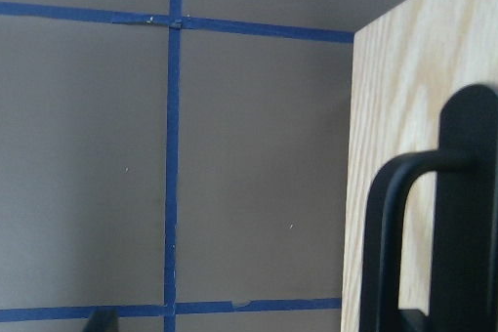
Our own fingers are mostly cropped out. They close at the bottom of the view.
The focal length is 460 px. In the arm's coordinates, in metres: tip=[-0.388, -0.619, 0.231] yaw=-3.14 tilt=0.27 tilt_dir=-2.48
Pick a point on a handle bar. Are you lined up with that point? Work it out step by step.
Handle bar: pixel (381, 301)
Going straight down, the gripper lands at: (185, 246)
Gap right in the image ~ 0.032 m
Gap up in the image ~ 0.011 m (measured parallel to the ground, though from here the point appears below the landing spot)
Image right, in the arm's axes = (cos(yaw), sin(yaw)) = (cos(-3.14), sin(-3.14)) = (-1.000, -0.002)
Image up, in the arm's axes = (-sin(yaw), cos(yaw)) = (0.002, -1.000)
Move = gap right * image right + gap up * image up = 0.032 * (-1.000, -0.002) + 0.011 * (0.002, -1.000) = (-0.032, -0.011) m
Target = tip + move = (-0.388, -0.619) + (-0.032, -0.011) = (-0.420, -0.630) m
Distance to move = sqrt((-0.032)**2 + (-0.011)**2) = 0.034 m
Lined up (within 0.02 m)? 0.034 >= 0.02, so no
